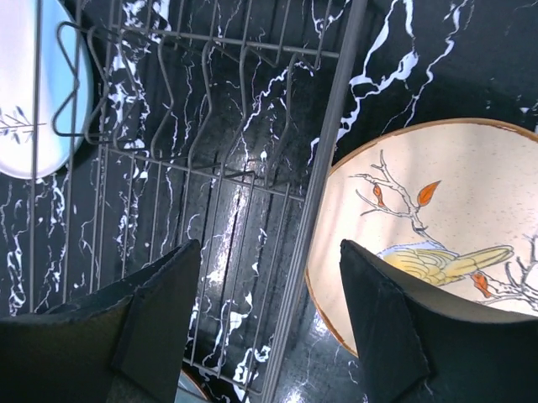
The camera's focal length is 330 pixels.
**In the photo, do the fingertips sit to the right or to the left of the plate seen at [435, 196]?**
left

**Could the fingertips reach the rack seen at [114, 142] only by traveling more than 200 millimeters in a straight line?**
yes

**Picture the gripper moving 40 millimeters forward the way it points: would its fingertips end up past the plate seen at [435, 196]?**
no

